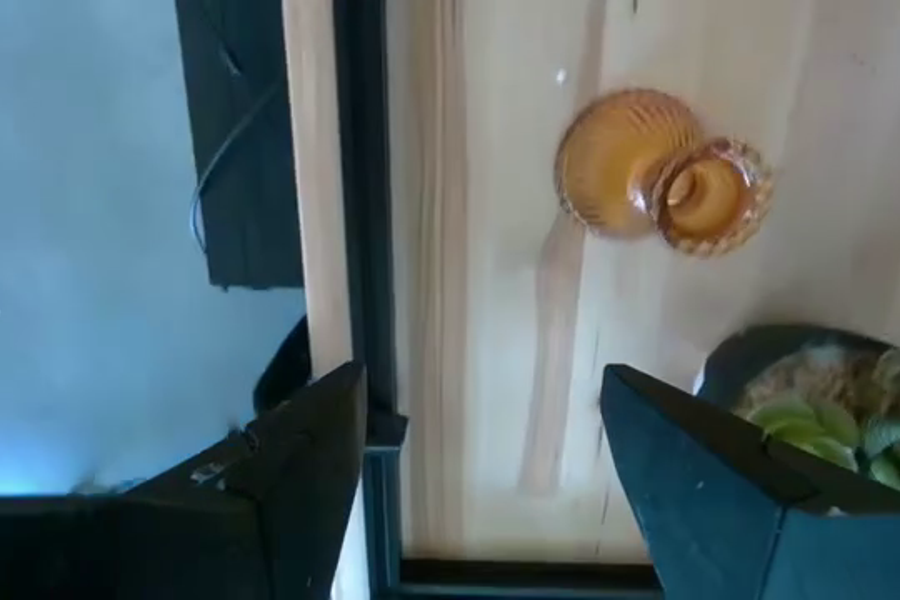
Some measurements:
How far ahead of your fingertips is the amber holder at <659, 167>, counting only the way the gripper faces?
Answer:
9.4 cm
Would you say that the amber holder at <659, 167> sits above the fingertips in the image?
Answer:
yes
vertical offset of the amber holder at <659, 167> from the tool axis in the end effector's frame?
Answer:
up 3.7 cm
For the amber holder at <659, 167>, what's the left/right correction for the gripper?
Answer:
right 6.3 cm
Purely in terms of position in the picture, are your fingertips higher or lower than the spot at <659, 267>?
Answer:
lower
